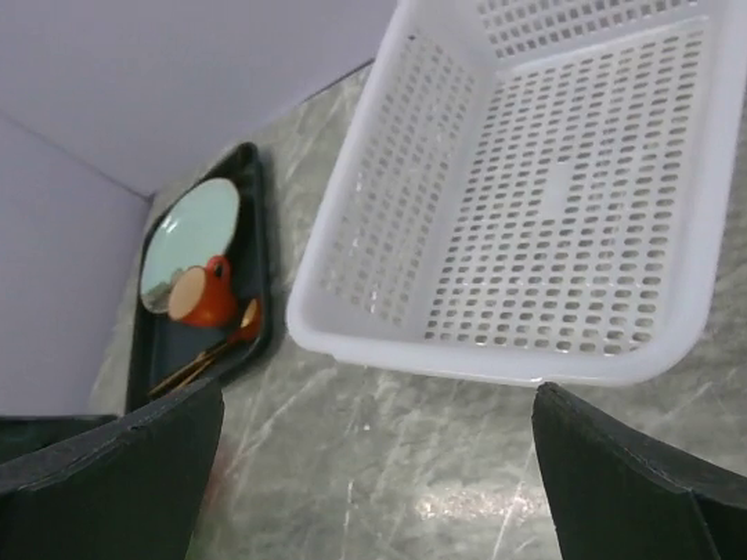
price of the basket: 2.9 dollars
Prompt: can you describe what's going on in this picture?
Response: a large white plastic basket with lots of holes sits empty on a grey, marbled surface. to the left is a dark tray holding a pale green plate, an orange cup and what looks like some utensils. two dark gripper fingers poke in at the bottom of the view.

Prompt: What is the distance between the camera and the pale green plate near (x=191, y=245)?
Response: 0.72 metres from the camera.

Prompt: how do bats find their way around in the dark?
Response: most bats make high-pitched sounds and listen for the echoes.

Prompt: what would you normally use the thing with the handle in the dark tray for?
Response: drinking from

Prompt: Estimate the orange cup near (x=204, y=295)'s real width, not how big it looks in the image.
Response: That'd be about 0.06 metres.

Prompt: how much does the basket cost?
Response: 2.9 dollars

